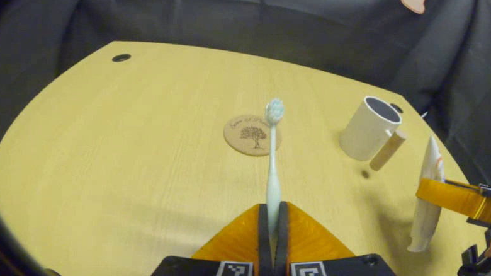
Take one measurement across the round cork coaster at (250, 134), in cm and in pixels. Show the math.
Real size ≈ 7.8 cm
Edge pixels: (224, 135), (269, 135)
Size in pixels = 269 - 224 = 45 px
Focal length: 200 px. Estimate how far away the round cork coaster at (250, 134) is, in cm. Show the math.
Distance = focal length * real size / size in pixels = 200 * 7.8 / 45 = 34.7 cm
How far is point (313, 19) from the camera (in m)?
0.636
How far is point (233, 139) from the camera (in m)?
0.322
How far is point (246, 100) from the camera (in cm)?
43.7
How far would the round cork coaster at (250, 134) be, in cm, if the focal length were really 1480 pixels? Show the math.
Distance = focal length * real size / size in pixels = 1480 * 7.8 / 45 = 256.5 cm
